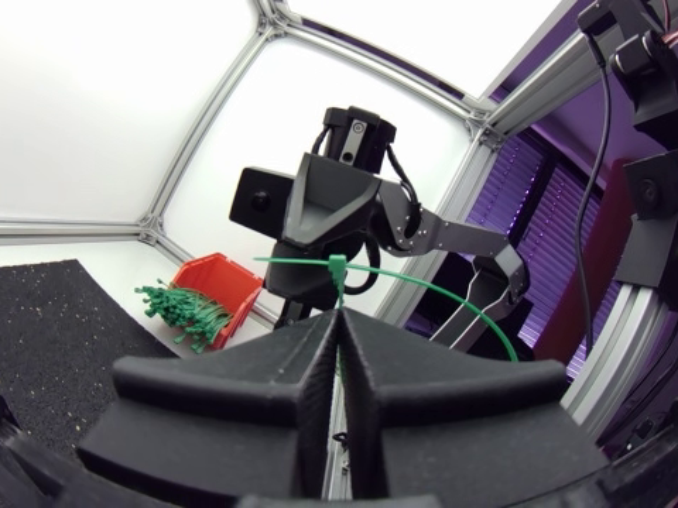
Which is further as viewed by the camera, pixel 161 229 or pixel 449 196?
pixel 161 229

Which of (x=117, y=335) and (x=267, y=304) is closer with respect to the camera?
(x=117, y=335)

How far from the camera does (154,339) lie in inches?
18.40

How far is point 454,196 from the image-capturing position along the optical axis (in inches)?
30.73

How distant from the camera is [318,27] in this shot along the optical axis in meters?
0.785

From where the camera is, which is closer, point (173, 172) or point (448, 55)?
point (448, 55)

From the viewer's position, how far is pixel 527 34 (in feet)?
1.289

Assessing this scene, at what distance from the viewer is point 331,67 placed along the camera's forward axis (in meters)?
0.800

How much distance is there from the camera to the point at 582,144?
202.2 centimetres

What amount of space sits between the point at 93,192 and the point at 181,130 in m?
0.319

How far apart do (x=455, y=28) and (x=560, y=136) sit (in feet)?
7.850

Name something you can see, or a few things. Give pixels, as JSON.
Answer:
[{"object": "green band", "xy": [471, 305]}]

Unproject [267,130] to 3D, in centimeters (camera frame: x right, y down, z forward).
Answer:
(-19.9, -34.1, 82.8)

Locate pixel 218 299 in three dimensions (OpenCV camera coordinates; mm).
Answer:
(-285, 112, 716)

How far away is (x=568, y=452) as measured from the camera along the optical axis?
0.088 ft

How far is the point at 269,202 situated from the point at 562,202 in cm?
298.2

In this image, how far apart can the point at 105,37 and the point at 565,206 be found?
3.172 meters

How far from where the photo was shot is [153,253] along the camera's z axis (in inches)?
31.36
